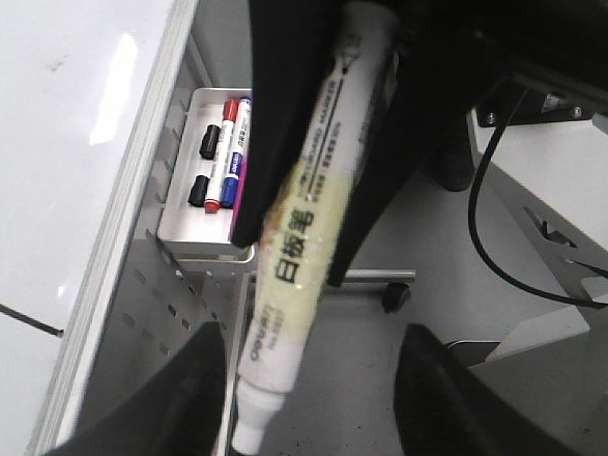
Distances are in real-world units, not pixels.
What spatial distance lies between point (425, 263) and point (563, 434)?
2.142 feet

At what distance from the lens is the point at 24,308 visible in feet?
0.94

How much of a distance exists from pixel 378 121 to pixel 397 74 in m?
0.01

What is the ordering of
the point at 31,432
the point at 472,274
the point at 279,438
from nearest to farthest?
1. the point at 31,432
2. the point at 279,438
3. the point at 472,274

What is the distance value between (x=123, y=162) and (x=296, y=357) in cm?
26.0

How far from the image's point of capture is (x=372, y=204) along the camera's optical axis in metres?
0.14

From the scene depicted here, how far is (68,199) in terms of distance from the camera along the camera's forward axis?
1.051 feet

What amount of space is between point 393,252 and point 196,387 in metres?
1.17

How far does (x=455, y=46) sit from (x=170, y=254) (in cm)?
44.3

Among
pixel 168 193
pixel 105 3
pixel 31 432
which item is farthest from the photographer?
pixel 168 193

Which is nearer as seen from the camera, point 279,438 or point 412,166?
point 412,166

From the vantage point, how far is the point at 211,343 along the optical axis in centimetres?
10.0

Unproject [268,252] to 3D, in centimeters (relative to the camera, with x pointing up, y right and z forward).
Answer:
(-0.6, -0.9, 13.4)

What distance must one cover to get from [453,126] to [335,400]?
40.48 inches

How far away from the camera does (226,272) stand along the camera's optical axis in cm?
54.4

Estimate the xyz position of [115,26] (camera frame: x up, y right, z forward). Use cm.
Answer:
(15.1, -14.1, 38.5)

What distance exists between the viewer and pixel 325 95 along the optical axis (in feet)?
0.43

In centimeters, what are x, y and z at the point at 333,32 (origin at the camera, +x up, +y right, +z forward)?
(4.8, 0.7, 12.5)

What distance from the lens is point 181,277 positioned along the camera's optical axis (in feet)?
1.84

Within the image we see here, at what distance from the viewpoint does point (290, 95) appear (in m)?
0.13

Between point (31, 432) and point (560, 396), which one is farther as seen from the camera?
point (560, 396)

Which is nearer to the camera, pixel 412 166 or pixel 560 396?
pixel 412 166

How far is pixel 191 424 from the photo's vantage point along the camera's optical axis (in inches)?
3.40
